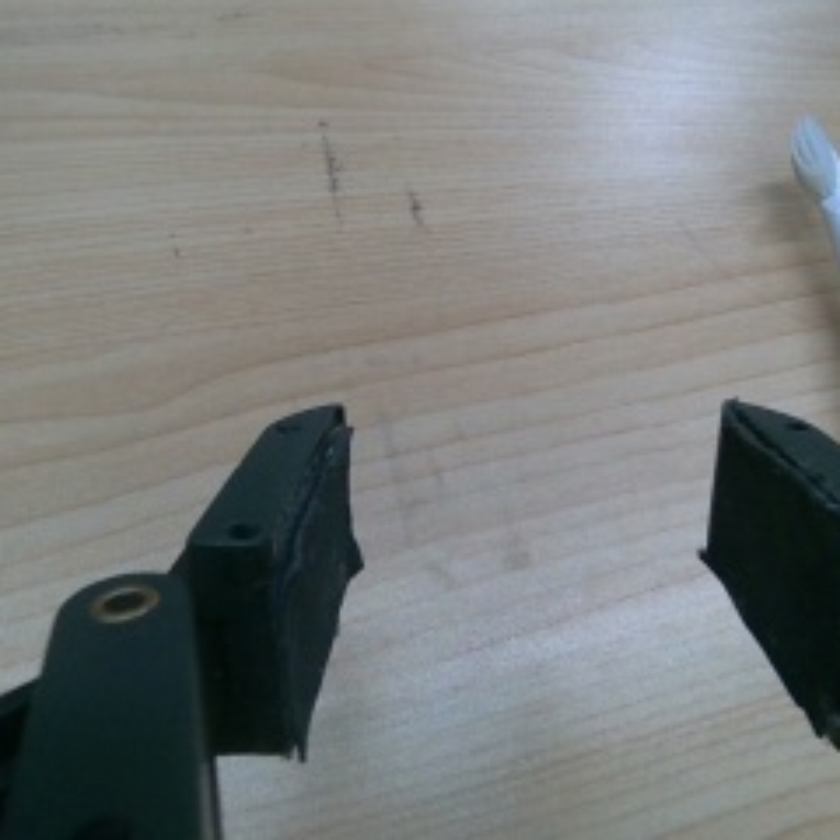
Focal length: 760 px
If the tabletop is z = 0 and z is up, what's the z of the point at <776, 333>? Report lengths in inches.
0.0 inches
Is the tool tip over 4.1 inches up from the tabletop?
No
